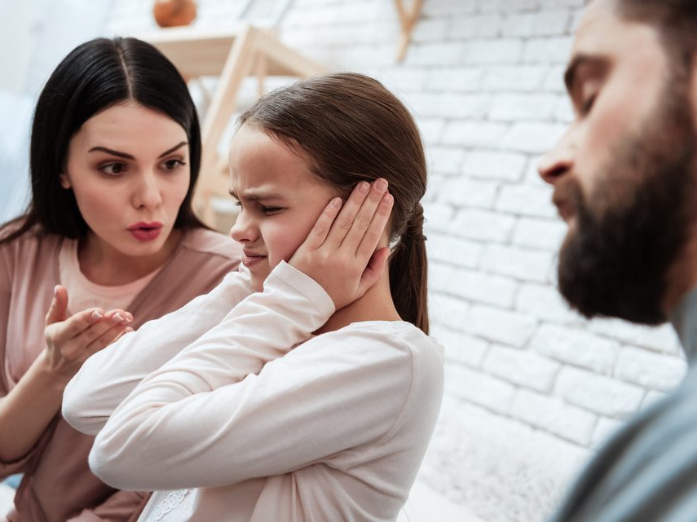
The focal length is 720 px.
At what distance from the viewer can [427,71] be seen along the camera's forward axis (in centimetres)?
206

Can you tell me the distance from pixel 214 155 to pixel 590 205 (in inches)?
58.1

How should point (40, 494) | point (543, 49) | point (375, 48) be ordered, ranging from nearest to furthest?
point (40, 494), point (543, 49), point (375, 48)

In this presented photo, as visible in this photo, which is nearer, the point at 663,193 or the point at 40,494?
the point at 663,193

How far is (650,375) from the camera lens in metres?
1.50

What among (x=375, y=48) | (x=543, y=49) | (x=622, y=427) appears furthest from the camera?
(x=375, y=48)

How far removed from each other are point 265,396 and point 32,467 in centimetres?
71

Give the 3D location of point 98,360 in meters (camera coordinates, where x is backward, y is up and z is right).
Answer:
(-0.92, -0.13, -0.32)

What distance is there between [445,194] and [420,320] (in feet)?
3.32

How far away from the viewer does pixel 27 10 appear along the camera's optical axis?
7.75ft

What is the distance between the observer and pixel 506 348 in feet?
5.70

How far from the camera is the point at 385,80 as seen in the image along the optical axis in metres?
2.18

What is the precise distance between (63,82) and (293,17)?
154cm

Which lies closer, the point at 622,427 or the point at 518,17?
the point at 622,427

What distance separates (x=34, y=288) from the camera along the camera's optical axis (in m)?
1.32

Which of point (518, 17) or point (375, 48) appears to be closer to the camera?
point (518, 17)

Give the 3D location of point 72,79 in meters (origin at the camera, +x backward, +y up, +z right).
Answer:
(-1.22, 0.31, -0.47)

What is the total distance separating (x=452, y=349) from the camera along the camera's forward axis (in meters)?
1.84

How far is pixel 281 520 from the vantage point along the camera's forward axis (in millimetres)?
750

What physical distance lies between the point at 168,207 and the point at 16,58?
151 centimetres

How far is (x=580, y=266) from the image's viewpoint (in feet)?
1.86

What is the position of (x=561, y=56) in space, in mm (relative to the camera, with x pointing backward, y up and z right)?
(-1775, 501, 521)

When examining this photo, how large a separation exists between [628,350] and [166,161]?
1.02 meters
